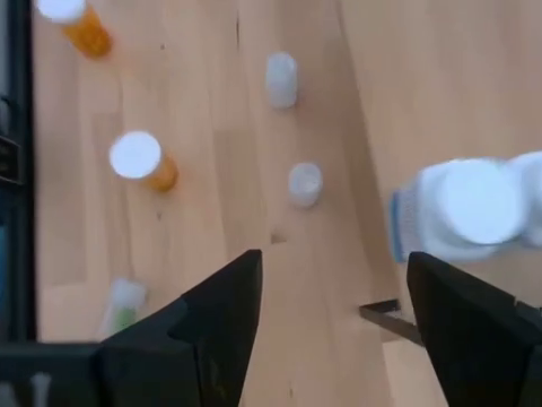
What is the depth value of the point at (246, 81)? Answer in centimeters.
Around 42.1 centimeters.
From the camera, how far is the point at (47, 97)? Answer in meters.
I'd say 0.428 meters.
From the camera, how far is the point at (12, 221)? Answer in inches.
15.7 inches from the camera.
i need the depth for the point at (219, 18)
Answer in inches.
The point at (219, 18) sits about 17.3 inches away.
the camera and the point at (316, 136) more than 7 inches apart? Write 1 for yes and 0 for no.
1
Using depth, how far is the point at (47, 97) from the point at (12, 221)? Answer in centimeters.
Just about 13.9 centimeters.
